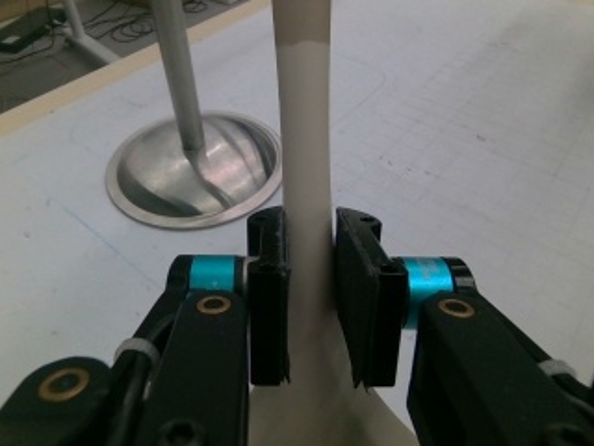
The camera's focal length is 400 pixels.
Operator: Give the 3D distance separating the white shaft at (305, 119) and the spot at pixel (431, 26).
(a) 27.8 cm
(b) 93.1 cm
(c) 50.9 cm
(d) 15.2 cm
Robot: c
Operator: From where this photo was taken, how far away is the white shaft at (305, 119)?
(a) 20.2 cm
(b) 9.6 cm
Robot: b
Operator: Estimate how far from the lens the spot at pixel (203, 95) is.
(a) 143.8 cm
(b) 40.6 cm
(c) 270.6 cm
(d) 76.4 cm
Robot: b
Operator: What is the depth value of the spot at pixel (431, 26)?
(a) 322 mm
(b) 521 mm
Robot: b
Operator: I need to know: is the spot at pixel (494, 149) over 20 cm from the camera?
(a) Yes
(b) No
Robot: a
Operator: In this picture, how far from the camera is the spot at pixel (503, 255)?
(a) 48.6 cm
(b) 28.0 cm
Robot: b
